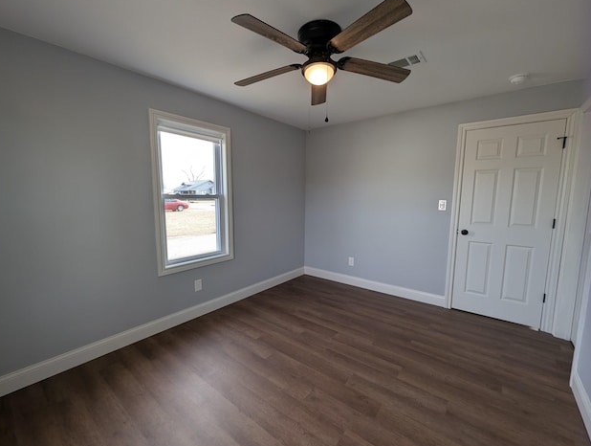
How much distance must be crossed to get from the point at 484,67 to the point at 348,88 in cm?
112

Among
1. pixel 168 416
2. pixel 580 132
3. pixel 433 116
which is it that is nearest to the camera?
pixel 168 416

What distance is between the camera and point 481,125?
2.75 metres

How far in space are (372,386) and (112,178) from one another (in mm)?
2671

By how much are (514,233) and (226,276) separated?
3.29m

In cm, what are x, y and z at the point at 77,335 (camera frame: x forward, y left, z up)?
(197, 177, -91)

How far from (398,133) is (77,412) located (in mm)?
4019

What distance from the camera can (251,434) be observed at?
4.68 feet

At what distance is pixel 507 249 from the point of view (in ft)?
8.92

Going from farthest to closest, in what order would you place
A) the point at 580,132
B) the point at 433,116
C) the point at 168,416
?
the point at 433,116, the point at 580,132, the point at 168,416

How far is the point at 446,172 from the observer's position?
300 cm

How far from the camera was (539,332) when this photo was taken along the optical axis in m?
2.56

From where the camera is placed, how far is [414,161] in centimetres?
318

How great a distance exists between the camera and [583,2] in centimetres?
138

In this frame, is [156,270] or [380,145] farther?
[380,145]

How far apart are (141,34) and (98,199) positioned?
129 centimetres

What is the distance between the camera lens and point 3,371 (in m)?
1.67

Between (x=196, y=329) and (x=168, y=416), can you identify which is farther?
(x=196, y=329)

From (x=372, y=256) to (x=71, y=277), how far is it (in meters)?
3.36

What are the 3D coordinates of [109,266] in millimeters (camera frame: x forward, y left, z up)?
(2113, 1618, -379)

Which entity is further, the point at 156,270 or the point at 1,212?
the point at 156,270

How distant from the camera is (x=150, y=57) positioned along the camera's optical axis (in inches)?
76.6

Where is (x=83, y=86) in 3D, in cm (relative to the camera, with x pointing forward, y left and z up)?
(191, 166, 107)
